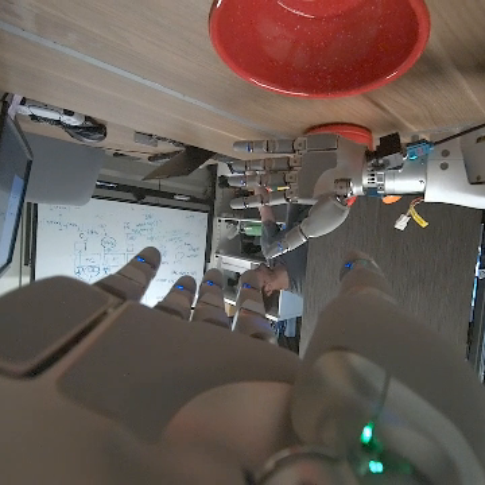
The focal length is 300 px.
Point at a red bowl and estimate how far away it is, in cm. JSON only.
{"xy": [311, 47], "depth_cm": 28.6}
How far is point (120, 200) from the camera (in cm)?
207.3
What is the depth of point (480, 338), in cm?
164.1
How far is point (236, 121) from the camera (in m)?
0.576
